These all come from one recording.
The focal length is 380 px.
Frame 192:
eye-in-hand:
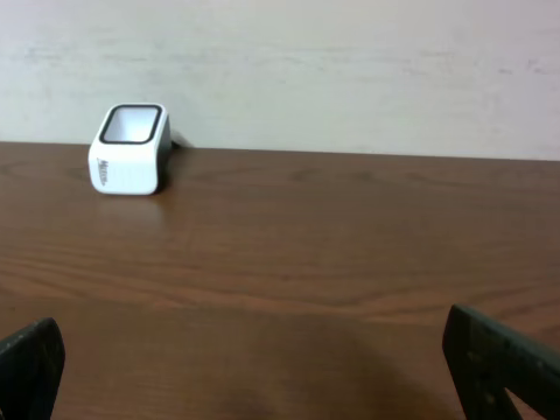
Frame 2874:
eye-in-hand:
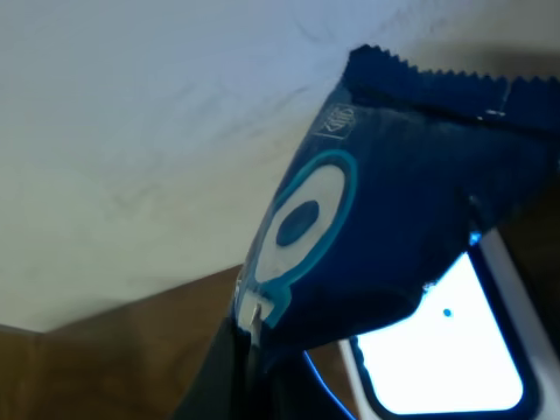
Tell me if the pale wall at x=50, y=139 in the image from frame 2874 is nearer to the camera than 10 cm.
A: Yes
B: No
B

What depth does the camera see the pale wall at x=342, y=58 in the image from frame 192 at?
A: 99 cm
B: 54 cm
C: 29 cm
B

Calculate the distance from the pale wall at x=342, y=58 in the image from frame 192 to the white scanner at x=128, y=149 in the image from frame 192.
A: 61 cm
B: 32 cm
B

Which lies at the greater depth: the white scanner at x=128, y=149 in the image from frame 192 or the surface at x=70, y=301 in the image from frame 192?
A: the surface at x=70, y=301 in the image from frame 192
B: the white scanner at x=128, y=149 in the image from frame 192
B

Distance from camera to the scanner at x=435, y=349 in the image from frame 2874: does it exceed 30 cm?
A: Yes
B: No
B

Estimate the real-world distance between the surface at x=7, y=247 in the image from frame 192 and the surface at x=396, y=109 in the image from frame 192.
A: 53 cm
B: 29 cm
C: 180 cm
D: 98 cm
A

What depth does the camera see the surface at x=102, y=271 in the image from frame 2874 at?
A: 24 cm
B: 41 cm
B

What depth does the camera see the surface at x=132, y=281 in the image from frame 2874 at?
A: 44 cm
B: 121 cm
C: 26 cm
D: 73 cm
A

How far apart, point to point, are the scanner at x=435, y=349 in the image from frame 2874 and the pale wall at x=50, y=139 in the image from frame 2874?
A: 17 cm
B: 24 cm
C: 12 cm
B

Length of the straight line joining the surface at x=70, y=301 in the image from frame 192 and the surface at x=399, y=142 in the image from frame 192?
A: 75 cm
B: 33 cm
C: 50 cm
C

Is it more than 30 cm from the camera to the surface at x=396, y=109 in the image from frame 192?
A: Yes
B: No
A

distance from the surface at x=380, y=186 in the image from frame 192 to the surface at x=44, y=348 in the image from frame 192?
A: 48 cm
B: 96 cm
A

